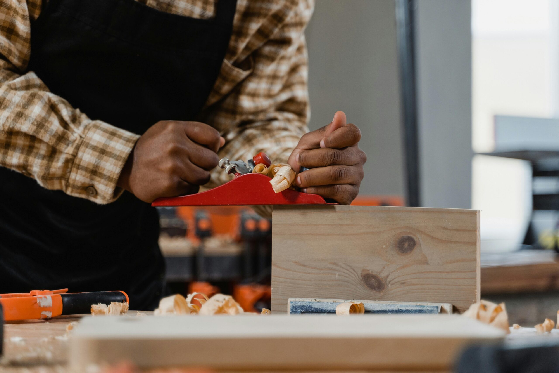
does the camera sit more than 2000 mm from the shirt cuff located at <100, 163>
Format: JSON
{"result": false}
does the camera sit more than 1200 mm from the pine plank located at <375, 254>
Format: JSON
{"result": false}
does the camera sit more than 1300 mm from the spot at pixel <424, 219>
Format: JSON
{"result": false}
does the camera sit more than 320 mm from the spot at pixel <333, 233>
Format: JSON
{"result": true}
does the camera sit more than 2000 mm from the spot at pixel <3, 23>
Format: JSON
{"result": false}
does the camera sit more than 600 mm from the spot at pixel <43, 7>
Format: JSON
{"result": true}
